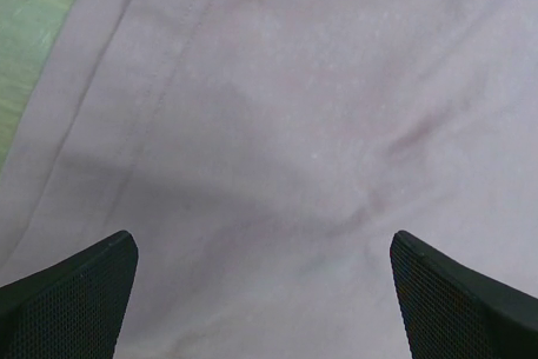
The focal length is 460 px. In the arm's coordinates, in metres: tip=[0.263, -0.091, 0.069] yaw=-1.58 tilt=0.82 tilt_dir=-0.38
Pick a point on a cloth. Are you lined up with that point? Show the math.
Cloth: at (285, 82)
Going straight down, the gripper lands at: (219, 213)
Error right in the image ~ 0.030 m
Error up in the image ~ 0.056 m
Image right, in the arm's axes = (cos(yaw), sin(yaw)) = (cos(-1.58), sin(-1.58)) = (-0.009, -1.000)
Image up, in the arm's axes = (-sin(yaw), cos(yaw)) = (1.000, -0.009)
Move = error right * image right + error up * image up = 0.030 * (-0.009, -1.000) + 0.056 * (1.000, -0.009) = (0.056, -0.031) m
New position = tip + move = (0.263, -0.091) + (0.056, -0.031) = (0.319, -0.122) m
Distance to move = sqrt(0.056**2 + (-0.031)**2) = 0.064 m
Lined up (within 0.02 m)? 0.064 >= 0.02, so no
